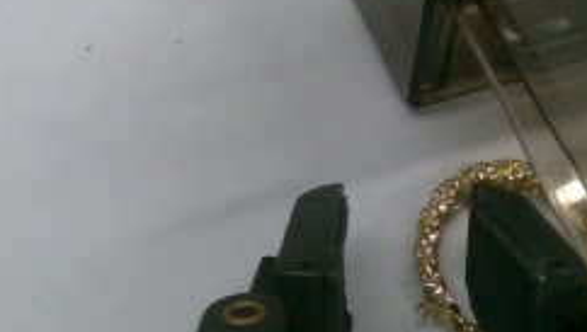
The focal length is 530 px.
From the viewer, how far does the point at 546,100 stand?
0.09 meters

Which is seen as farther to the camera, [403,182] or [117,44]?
[117,44]

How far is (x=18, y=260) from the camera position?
121 millimetres

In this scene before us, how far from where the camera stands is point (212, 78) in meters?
0.14

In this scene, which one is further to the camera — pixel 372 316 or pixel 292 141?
pixel 292 141

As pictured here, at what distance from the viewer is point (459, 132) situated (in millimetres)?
130

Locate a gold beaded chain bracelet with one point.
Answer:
[442, 238]

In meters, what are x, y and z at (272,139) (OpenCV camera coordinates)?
(-0.005, -0.006, 0.133)

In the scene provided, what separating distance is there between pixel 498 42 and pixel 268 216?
62 mm

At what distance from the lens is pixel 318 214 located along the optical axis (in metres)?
0.09

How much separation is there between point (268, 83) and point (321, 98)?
0.049 feet

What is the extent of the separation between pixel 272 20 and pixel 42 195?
75 mm

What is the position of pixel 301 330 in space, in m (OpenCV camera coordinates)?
(0.001, 0.022, 0.069)

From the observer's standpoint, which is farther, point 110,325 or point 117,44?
point 117,44

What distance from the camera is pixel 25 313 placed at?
115 mm

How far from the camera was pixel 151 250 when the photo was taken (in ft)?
0.39

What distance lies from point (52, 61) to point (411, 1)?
0.10 metres

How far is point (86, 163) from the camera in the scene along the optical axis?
13.3 centimetres
